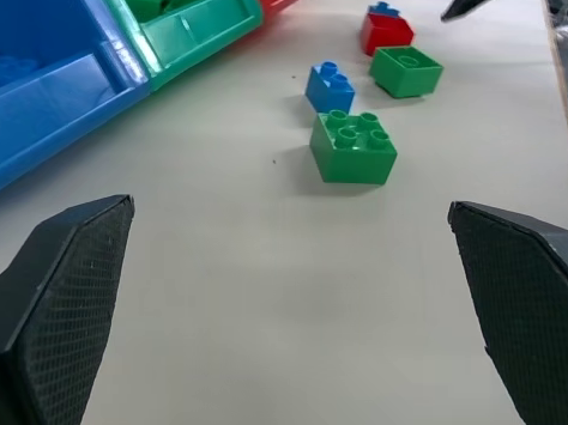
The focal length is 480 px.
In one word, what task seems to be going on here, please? Sorting
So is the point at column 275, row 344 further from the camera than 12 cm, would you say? Yes.
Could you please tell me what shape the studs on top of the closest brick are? Short, round cylinders
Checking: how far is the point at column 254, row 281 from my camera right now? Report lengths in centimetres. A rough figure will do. 17 cm.
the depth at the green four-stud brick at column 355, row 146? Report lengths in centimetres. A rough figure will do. 22 cm.
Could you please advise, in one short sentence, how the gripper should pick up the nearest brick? Centre the jaws around its opposite sides and close them gently before lifting.
